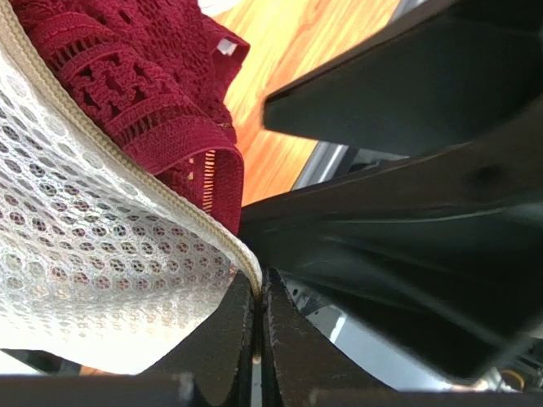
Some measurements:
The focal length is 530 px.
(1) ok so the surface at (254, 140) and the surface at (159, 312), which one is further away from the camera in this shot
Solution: surface at (254, 140)
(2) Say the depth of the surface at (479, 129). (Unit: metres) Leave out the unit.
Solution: 0.171
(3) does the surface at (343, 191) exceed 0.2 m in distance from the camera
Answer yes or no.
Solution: no
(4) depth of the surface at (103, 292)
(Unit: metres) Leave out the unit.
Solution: 0.131
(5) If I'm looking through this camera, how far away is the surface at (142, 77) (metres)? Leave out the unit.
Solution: 0.117
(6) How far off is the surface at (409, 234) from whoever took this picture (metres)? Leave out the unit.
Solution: 0.123
